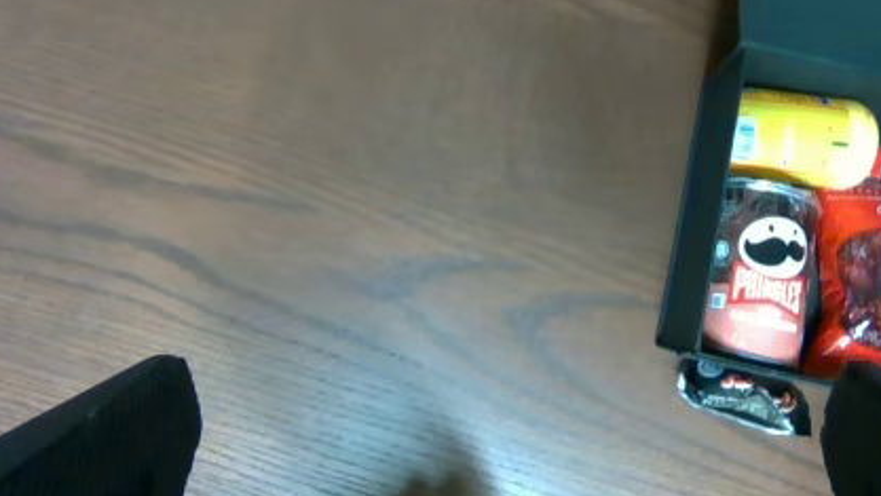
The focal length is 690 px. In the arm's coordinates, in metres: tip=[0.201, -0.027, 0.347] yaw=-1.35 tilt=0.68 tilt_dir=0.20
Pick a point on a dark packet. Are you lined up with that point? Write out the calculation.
Dark packet: at (757, 402)
Where the gripper would land if it went straight down: (490, 324)
Offset right in the image ≈ 0.164 m
Offset up in the image ≈ -0.045 m
Image right, in the arm's axes = (cos(yaw), sin(yaw)) = (cos(-1.35), sin(-1.35)) = (0.219, -0.976)
Image up, in the arm's axes = (-sin(yaw), cos(yaw)) = (0.976, 0.219)
Move = offset right × image right + offset up × image up = 0.164 × (0.219, -0.976) + (-0.045) × (0.976, 0.219) = (-0.008, -0.170) m
New position = tip + move = (0.201, -0.027) + (-0.008, -0.170) = (0.193, -0.197) m
Length of the move = √((-0.008)² + (-0.170)²) = 0.170 m
Lined up (within 0.02 m)? 0.170 ≥ 0.02, so no
